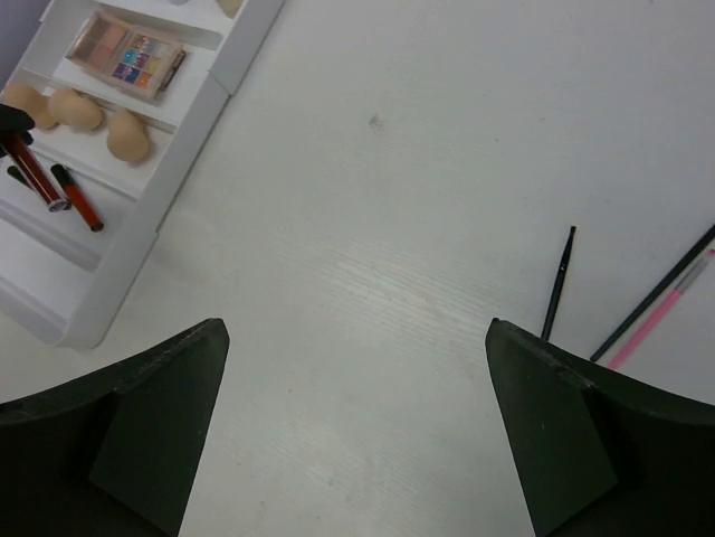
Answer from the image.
Prompt: In a left-right mirrored copy of this photo, which side shows the thin black pencil at (559, 285), right or left?
Response: left

Prompt: Is it true that the thin black pencil at (559, 285) is anywhere but the left half of the image?
Response: yes

